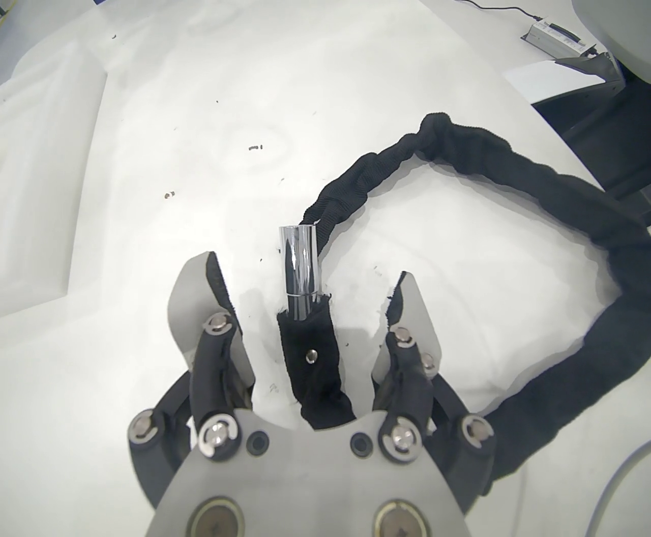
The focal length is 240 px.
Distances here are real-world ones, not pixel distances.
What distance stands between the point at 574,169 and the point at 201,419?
245 mm

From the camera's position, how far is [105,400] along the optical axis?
149 millimetres

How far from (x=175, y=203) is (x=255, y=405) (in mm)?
162

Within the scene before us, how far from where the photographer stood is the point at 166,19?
30.0 centimetres

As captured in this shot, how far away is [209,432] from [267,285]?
104 mm

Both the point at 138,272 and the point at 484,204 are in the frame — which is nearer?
the point at 484,204

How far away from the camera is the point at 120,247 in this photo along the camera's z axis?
0.188 m

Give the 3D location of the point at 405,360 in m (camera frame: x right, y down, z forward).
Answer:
(0.031, 0.029, 0.079)

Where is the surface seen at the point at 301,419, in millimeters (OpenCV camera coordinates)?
(-5, 78, 128)

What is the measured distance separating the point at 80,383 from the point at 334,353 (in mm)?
177

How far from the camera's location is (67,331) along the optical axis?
171 mm

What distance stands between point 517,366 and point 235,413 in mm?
138

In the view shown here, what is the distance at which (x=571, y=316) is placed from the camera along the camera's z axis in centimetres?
12.2

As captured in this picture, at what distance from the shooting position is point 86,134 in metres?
0.239

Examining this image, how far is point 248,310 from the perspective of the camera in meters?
0.153

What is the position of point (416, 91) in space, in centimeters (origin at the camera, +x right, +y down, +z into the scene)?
(8.4, -14.5, 18.8)

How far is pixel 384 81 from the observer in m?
0.197

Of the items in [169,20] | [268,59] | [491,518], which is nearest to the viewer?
[491,518]

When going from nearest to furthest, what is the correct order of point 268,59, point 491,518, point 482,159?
point 491,518 < point 482,159 < point 268,59

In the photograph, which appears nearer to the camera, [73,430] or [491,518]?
[491,518]

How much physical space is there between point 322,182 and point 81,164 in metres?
0.248

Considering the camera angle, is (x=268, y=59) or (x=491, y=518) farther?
(x=268, y=59)

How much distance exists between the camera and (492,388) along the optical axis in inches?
4.66
